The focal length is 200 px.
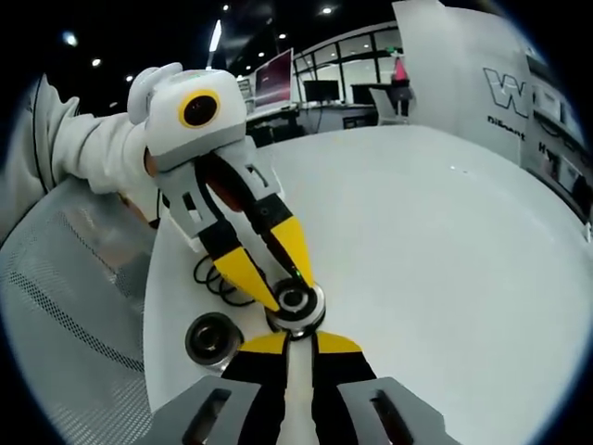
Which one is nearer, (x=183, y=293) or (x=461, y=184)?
(x=183, y=293)

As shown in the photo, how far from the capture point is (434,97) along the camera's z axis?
129.9cm

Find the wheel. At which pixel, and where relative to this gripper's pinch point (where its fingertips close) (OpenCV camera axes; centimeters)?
[296,304], offset (-0.5, -1.7, -0.5)

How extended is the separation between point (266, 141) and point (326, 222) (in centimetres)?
335.3

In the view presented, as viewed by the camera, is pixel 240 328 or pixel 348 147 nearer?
pixel 240 328

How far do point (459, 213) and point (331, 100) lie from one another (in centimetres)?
270.5

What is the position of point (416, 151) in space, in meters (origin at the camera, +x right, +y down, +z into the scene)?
(0.304, -0.218, 0.407)

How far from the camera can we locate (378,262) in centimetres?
16.3

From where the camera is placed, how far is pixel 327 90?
2.09 m

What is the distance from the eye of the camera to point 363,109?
1694mm

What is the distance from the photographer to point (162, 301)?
0.15 meters

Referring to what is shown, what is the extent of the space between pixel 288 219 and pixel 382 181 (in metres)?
0.22

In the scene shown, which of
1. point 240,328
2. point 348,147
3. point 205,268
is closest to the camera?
point 240,328

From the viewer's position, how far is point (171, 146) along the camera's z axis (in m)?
0.09

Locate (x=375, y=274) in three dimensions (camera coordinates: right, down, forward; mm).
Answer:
(64, 33, 153)

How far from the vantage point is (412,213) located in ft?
0.69

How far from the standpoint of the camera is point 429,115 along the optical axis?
4.874ft
